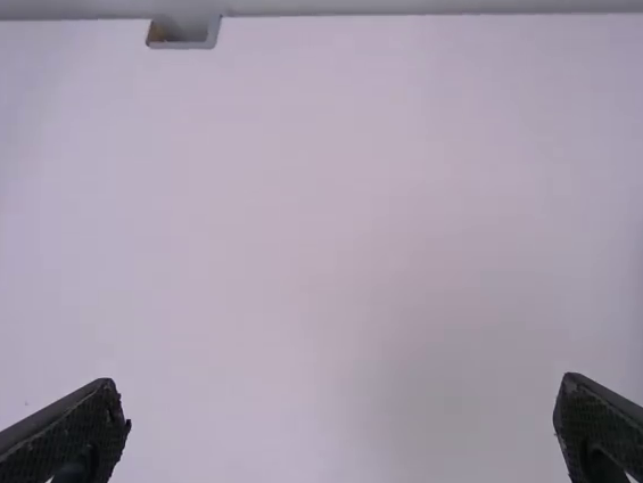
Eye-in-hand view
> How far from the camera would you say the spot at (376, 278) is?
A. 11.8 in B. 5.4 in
A. 11.8 in
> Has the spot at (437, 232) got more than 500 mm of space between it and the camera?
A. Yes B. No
B. No
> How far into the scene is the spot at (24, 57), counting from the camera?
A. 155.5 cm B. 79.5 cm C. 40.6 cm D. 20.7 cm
C. 40.6 cm
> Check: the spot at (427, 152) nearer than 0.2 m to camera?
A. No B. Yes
A. No
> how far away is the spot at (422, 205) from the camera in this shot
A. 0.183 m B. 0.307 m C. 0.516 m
B. 0.307 m
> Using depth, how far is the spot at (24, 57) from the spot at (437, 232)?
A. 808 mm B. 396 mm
B. 396 mm
